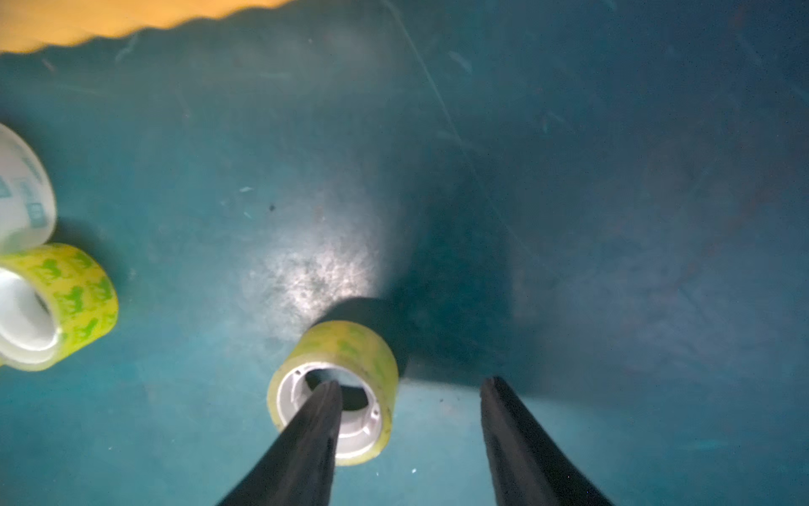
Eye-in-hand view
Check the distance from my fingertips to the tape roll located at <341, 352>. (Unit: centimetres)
2.9
